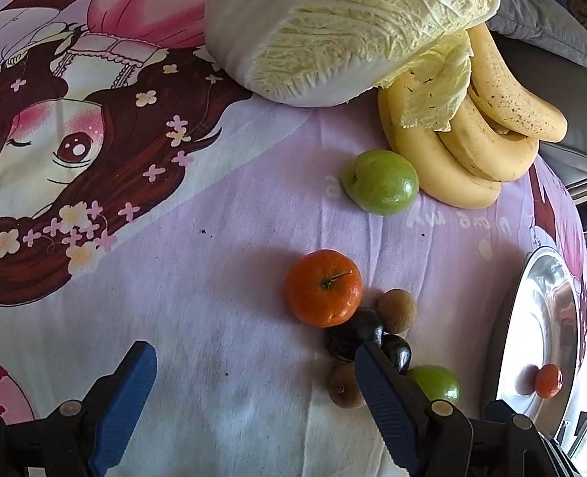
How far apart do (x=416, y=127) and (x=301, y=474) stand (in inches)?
8.51

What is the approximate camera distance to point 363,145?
20.1 centimetres

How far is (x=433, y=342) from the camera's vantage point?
187 mm

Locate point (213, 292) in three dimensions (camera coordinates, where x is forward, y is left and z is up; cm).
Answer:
(14.2, 3.8, -2.6)

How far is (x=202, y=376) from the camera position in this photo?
13.0 cm

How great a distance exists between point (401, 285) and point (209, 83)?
6.82 inches

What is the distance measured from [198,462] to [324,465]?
0.07m

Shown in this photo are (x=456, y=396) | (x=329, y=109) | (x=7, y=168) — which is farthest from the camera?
(x=329, y=109)

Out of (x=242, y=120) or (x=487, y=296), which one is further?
(x=487, y=296)

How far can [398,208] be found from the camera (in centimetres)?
17.5

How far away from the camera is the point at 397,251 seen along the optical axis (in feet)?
0.63

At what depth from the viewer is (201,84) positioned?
16.8 cm

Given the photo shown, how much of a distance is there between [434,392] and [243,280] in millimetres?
124

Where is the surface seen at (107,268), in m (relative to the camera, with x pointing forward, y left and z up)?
(0.126, 0.087, -0.013)

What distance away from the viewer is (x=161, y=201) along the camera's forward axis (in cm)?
14.3

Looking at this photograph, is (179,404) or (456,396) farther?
(456,396)

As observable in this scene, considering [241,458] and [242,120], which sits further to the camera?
[242,120]

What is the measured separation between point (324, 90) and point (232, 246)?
0.10 m

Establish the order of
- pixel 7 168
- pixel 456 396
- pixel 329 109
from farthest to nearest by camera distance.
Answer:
1. pixel 329 109
2. pixel 456 396
3. pixel 7 168

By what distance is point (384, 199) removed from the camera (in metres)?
0.17

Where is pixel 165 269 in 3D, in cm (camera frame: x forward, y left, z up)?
(13.6, 6.0, -1.4)

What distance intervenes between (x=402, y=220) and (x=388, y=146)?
5.4cm

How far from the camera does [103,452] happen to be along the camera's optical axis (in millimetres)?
51
